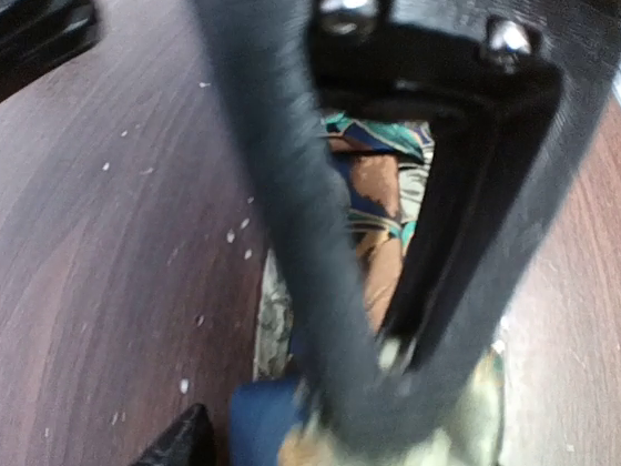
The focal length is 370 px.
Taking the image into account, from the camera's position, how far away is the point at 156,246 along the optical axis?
13.2 cm

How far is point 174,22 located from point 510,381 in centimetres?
28.8

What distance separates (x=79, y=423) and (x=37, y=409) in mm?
21

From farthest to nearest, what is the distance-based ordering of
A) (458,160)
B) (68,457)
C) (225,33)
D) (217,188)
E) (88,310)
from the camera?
1. (217,188)
2. (88,310)
3. (68,457)
4. (458,160)
5. (225,33)

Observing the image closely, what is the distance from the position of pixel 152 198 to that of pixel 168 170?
1.5 cm

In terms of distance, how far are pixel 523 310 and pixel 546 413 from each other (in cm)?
3.6

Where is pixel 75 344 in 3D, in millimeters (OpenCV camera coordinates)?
(-85, 40, 112)

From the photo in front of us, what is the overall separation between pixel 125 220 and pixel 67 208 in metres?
0.036

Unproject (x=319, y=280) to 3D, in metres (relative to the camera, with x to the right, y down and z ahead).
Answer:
(0.001, 0.005, 0.043)

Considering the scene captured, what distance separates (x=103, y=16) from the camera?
26.0 centimetres

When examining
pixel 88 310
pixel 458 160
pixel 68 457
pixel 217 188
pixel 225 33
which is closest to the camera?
pixel 225 33

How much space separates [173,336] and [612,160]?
0.214 metres

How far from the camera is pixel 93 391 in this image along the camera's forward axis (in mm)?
104

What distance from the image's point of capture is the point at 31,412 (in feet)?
0.323

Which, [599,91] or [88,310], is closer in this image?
[599,91]

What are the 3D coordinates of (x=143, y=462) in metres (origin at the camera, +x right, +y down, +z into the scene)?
(-0.035, 0.047, 0.062)

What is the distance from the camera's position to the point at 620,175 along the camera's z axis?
0.457ft

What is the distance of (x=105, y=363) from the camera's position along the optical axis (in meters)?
0.109

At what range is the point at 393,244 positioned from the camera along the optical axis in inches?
4.68

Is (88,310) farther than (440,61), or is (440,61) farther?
(88,310)

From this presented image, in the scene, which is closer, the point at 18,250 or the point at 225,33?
the point at 225,33

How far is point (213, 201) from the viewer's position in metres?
0.141

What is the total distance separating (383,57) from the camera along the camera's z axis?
0.140 ft
